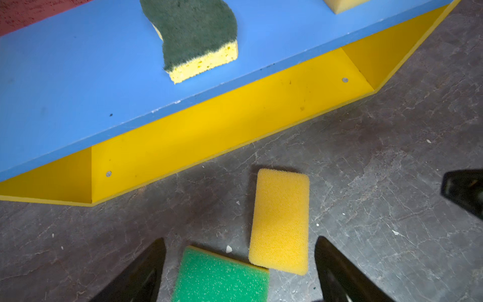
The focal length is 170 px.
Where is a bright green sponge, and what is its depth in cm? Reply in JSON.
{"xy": [215, 278], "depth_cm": 20.8}
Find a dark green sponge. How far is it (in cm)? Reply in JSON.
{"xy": [195, 25], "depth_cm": 14.8}
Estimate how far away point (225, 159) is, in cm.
28.0
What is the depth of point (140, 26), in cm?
19.3
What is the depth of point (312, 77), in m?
0.296
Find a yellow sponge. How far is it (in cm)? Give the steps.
Pixel: (279, 242)
Endpoints: (253, 218), (308, 224)
Size in pixels = √((308 - 253)² + (224 - 218)²) = 55 px
True size ≈ 6.8 cm
Depth = focal length × true size / size in pixels = 170 × 6.8 / 55 = 21.0 cm
